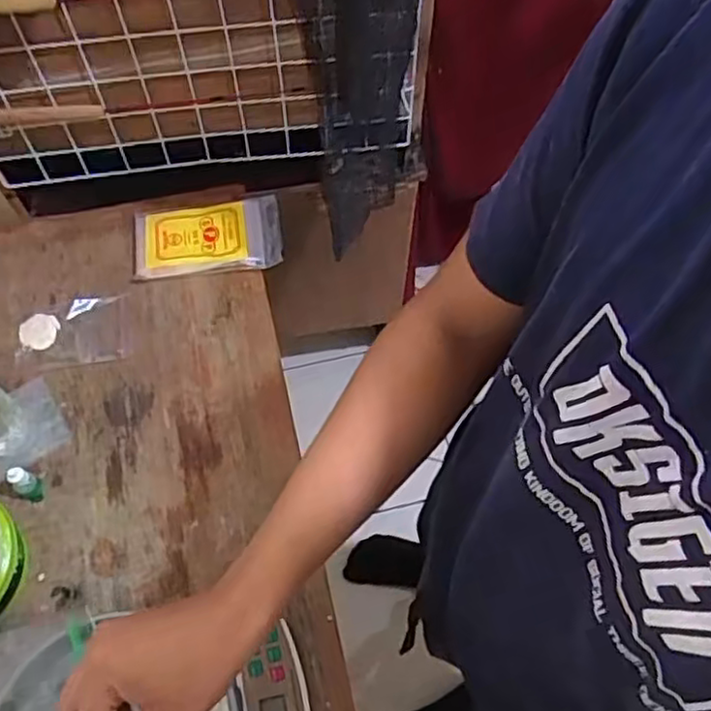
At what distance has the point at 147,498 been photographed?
783 mm

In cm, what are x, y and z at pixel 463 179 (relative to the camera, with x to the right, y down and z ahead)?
(26.4, -42.9, 167.9)

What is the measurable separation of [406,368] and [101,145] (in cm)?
69.8

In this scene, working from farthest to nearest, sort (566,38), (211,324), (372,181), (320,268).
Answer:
(566,38) → (320,268) → (372,181) → (211,324)

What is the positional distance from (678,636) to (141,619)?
29.5 cm

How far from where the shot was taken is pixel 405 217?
120.1 cm

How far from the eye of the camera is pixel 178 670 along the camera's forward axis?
0.403 m

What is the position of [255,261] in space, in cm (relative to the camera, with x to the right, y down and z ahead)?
(-13.4, -12.6, 91.7)

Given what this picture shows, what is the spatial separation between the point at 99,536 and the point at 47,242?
0.419 meters

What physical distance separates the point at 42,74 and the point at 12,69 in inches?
1.33

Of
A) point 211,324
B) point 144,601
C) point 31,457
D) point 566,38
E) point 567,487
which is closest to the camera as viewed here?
point 567,487

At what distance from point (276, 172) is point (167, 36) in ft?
0.858

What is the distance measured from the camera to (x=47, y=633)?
71.5 centimetres

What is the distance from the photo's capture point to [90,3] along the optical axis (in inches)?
29.90

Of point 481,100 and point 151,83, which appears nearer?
point 151,83

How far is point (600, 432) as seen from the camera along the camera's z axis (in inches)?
12.44

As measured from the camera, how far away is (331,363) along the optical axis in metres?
1.668

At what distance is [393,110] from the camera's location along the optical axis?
3.142 ft

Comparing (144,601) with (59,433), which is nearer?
(144,601)

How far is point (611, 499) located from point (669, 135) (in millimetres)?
165

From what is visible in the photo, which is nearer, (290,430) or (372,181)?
(290,430)

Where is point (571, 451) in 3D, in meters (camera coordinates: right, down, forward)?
(0.105, 0.047, 0.334)

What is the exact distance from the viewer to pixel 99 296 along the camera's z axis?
895mm
